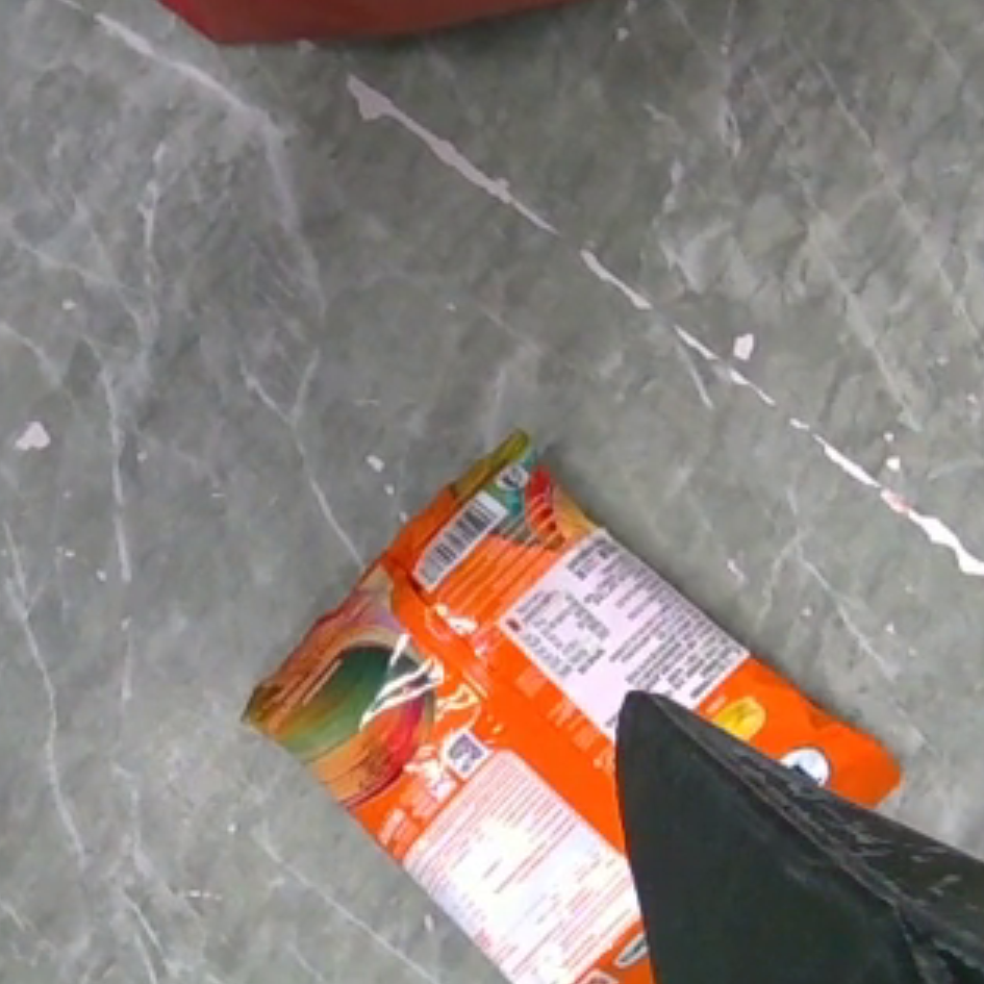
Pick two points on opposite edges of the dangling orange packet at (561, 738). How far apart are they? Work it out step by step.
Actual span ≈ 11.9 cm
Edge pixels: (413, 876), (697, 613)
Span in pixels = sqrt((697 - 413)^2 + (876 - 613)^2) = 387 px
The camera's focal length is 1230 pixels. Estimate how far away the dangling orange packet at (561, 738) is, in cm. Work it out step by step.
Distance from the camera = focal length * actual span / span in pixels = 1230 * 11.9 / 387 = 37.8 cm
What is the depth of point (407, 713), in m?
0.386
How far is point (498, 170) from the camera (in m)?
0.433
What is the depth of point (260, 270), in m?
0.453
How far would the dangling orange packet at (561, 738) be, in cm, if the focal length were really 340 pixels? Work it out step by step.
Distance from the camera = focal length * actual span / span in pixels = 340 * 11.9 / 387 = 10.5 cm
